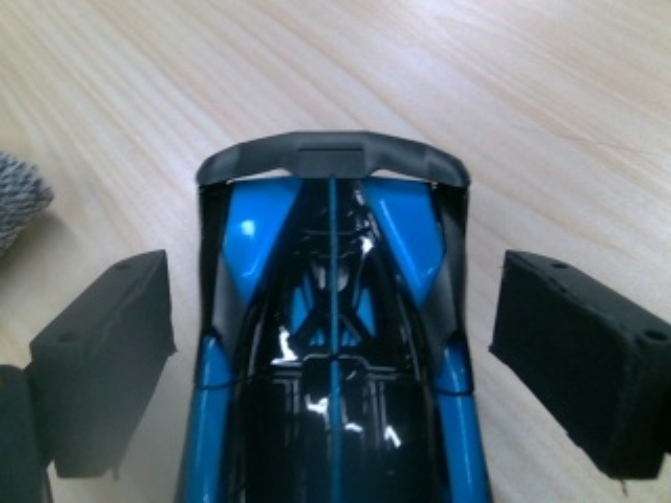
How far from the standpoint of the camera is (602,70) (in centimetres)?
18.3

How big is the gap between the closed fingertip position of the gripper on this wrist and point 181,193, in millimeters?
66

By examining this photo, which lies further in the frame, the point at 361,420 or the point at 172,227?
the point at 172,227

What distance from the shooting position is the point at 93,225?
142 millimetres

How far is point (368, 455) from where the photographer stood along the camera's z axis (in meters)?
0.08

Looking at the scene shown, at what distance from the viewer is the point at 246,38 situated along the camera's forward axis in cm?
18.4

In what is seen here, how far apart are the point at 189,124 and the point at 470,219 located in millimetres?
103

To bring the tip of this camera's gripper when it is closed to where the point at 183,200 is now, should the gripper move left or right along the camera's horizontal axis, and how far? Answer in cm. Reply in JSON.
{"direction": "left", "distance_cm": 4.9}

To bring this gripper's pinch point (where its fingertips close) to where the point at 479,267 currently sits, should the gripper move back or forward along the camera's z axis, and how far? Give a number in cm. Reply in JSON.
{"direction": "forward", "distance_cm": 2.9}

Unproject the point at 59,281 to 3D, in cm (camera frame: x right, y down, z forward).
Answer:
(-8.4, 0.9, 13.2)

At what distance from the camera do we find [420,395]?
9.3 centimetres

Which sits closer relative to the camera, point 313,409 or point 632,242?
point 313,409

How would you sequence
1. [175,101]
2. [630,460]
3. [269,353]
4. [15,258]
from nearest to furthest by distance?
1. [630,460]
2. [269,353]
3. [15,258]
4. [175,101]

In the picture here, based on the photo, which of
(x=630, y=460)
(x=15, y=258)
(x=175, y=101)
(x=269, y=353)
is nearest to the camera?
(x=630, y=460)

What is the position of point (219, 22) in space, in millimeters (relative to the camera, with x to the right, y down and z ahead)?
(-49, -97, 188)

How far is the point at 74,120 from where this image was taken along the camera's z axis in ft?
0.53

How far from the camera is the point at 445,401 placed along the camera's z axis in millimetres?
98

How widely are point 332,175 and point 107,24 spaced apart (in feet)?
0.46

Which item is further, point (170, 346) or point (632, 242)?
point (632, 242)

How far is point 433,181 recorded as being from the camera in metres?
0.12

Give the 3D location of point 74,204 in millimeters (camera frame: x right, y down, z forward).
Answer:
(-87, -16, 145)

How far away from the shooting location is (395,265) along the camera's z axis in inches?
4.28

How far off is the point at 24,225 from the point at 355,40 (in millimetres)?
140

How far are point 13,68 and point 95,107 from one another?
1.77 inches

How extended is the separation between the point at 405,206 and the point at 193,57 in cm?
11.8

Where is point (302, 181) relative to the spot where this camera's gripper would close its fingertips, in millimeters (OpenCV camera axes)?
(-7, -25, 5)
